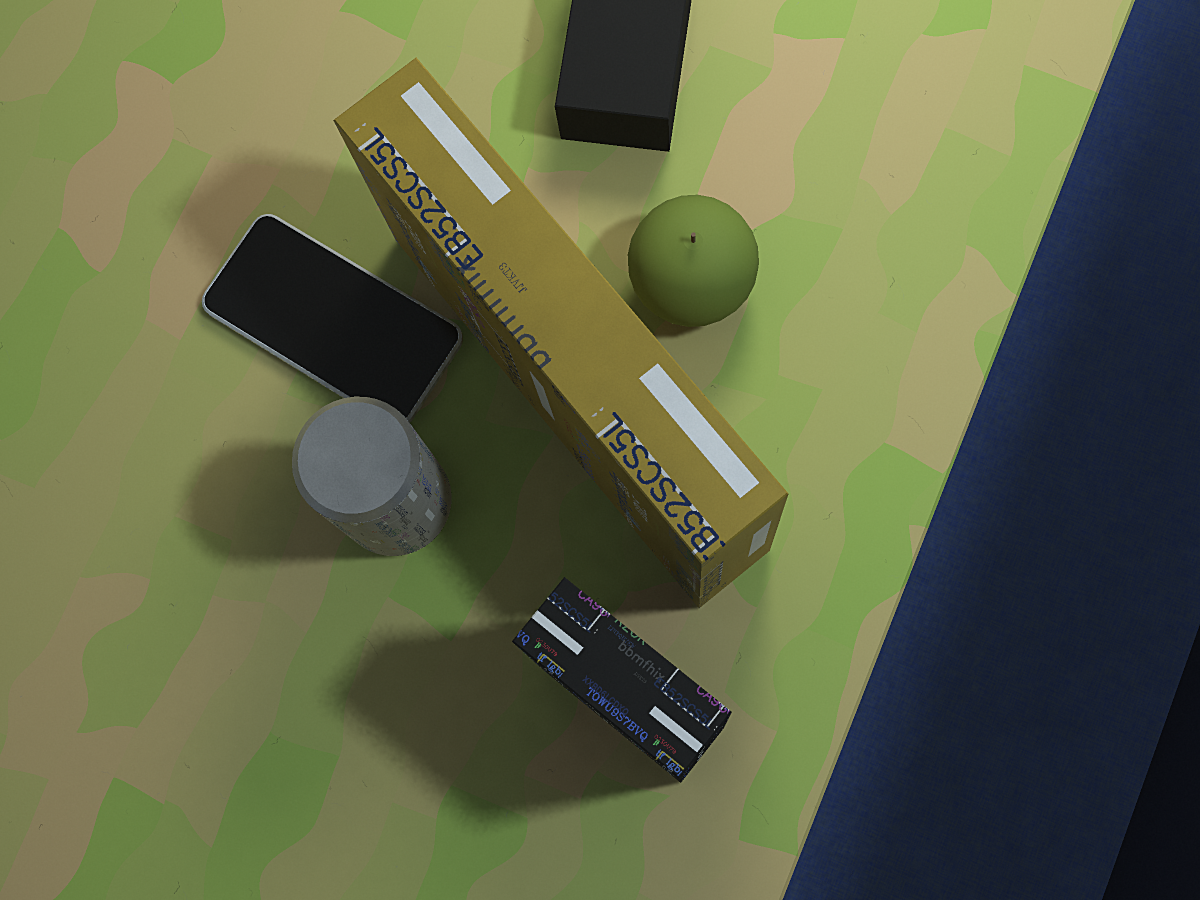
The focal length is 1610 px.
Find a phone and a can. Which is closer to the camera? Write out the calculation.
Phone: at (331, 317), depth: about 95.7 cm
Can: at (371, 476), depth: about 81.8 cm
Comparison: 81.8 < 95.7
Closer to the camera: can
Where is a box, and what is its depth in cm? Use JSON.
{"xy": [564, 335], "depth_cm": 77.0}
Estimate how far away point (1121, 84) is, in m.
1.82
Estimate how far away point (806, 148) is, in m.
0.97
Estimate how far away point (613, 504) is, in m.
0.93
